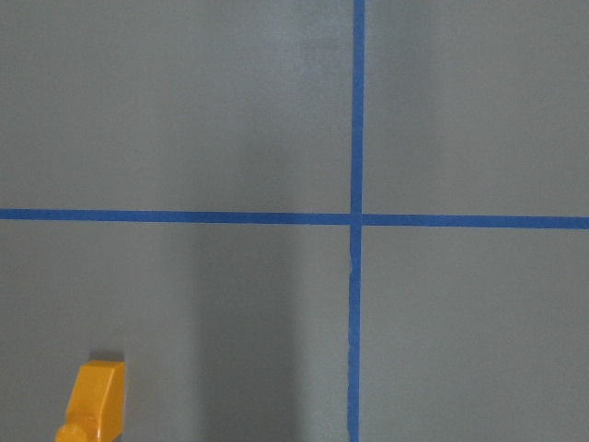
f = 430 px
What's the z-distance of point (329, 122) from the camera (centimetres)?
Depth: 37.8 centimetres.
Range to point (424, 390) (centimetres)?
Estimated at 36.3 centimetres.
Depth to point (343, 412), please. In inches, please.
Close to 14.5 inches.
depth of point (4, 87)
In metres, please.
Point (4, 87) sits about 0.405 metres away.
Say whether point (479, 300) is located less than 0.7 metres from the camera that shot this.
Yes.
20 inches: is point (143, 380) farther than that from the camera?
No.
